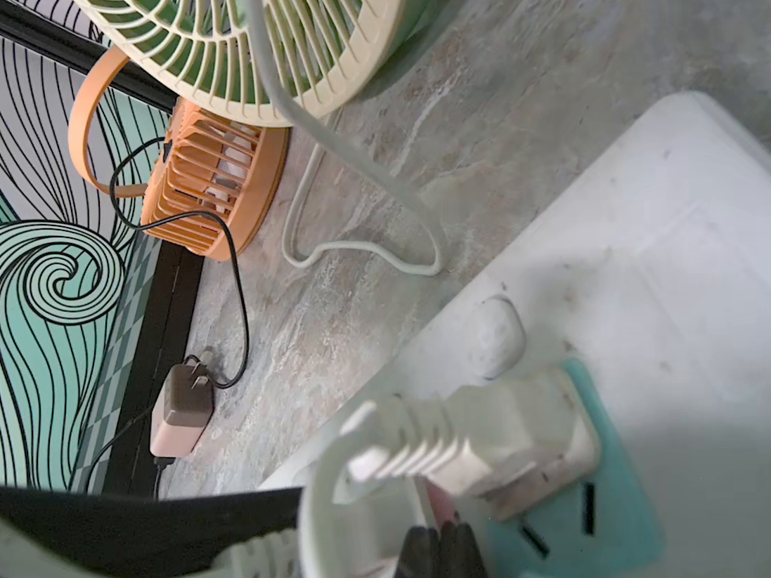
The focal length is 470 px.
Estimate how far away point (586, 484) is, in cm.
9.3
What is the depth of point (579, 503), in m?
0.093
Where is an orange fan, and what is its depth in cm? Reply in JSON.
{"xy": [219, 166], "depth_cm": 34.3}
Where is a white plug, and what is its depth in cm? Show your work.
Location: (500, 444)
Edge pixels: (353, 475), (595, 430)
Size in pixels = sqrt((595 - 353)^2 + (475 - 430)^2) = 246 px
True size: about 4.7 cm
Depth = focal length * true size / size in pixels = 470 * 4.7 / 246 = 9.0 cm
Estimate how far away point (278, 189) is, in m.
0.357
